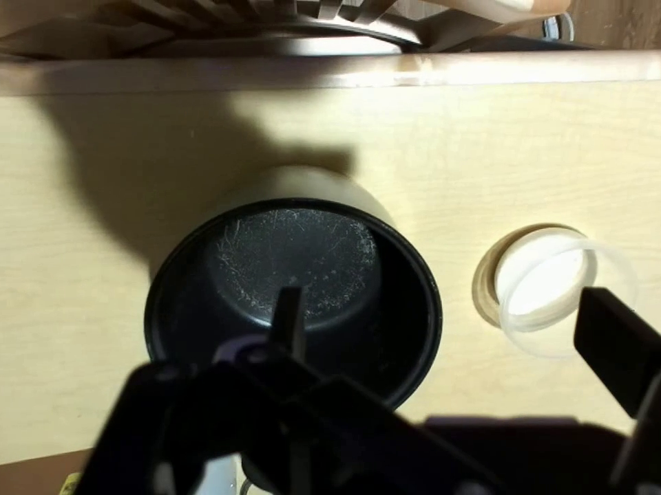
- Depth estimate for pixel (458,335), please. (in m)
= 0.615
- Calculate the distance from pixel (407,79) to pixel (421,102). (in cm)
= 2.6
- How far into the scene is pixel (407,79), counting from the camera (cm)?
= 47.5
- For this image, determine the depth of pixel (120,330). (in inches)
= 23.1
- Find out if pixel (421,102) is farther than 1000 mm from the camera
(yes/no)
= No.
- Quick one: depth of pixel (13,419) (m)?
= 0.640
